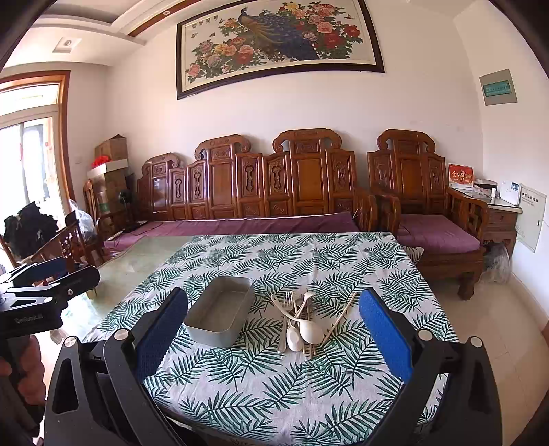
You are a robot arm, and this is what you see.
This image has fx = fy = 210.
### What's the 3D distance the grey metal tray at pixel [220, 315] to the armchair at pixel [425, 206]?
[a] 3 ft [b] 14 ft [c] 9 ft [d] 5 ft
d

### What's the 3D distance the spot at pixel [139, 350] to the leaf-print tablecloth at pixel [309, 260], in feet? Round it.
2 ft

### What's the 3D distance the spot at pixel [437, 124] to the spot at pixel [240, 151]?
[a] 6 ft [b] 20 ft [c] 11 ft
a

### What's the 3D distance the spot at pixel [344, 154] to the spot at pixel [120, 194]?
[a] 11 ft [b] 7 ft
b

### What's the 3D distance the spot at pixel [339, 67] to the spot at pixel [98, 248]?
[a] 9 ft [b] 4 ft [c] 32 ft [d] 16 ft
a

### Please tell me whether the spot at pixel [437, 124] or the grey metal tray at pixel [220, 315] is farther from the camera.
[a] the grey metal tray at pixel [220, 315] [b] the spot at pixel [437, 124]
b

